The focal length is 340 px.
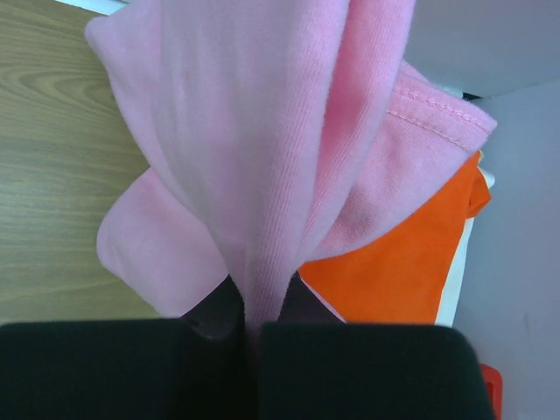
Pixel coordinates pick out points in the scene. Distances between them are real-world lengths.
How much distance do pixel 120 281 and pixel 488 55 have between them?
0.396 m

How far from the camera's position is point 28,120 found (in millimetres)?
253

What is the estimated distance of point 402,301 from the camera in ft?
1.060

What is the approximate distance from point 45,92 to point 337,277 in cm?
27.1

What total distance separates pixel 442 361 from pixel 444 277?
0.346m

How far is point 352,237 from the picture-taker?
0.422 feet

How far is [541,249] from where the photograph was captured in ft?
1.164

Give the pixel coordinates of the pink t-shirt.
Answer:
(254,131)

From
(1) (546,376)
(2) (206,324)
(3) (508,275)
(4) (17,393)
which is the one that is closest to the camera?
(4) (17,393)

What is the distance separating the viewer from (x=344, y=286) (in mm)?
296

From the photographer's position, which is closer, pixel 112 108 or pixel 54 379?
pixel 54 379

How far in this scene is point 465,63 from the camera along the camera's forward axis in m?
0.350

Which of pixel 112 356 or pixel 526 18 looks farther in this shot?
pixel 526 18

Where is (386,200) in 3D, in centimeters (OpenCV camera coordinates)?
(3.8, -0.4, 12.6)

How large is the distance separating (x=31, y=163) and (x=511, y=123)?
48.3 centimetres

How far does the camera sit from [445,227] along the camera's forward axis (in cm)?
33.3

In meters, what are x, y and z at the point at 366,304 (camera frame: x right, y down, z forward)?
(0.075, 0.083, 0.307)

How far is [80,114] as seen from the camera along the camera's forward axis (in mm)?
265

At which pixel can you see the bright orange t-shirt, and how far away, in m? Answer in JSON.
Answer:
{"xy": [394, 271], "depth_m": 0.318}
